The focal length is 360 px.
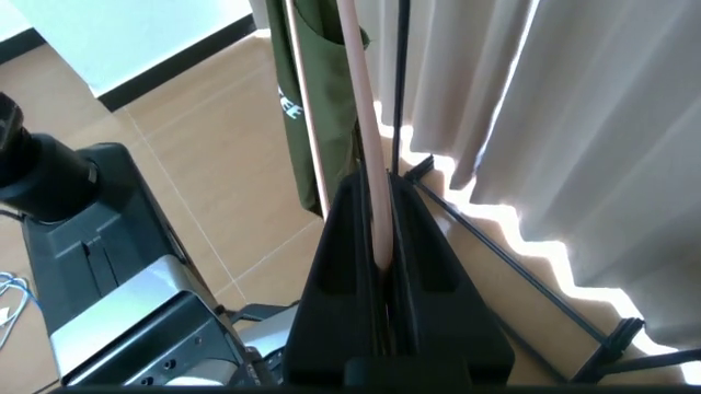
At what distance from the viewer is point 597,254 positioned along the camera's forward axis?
2.902ft

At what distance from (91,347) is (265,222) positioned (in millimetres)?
904

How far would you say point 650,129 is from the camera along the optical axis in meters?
0.60

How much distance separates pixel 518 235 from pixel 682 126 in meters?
0.56

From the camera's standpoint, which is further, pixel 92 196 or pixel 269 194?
pixel 269 194

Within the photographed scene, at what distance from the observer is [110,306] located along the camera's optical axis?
363 mm

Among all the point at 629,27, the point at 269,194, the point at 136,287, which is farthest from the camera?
the point at 269,194

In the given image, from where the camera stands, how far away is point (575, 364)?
0.90 m

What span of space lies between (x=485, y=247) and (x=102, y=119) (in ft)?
5.60

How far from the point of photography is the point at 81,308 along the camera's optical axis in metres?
0.37

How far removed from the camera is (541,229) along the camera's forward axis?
3.239 feet

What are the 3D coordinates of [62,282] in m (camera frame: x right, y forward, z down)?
(-0.316, 0.386, 0.094)

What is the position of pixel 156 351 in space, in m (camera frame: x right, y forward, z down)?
(-0.194, 0.352, 0.155)

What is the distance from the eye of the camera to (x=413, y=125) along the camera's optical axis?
115.6cm

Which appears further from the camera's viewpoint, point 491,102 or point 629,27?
point 491,102

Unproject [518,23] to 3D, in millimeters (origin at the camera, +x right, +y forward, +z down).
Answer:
(310, 648, -321)

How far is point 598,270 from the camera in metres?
0.91

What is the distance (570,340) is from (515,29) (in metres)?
0.79

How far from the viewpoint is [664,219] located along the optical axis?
2.246 feet

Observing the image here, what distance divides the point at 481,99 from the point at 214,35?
1.35 m

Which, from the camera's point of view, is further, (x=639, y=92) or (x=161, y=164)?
(x=161, y=164)

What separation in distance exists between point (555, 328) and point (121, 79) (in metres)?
1.93

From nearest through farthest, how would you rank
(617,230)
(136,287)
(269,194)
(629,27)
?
(136,287) → (629,27) → (617,230) → (269,194)
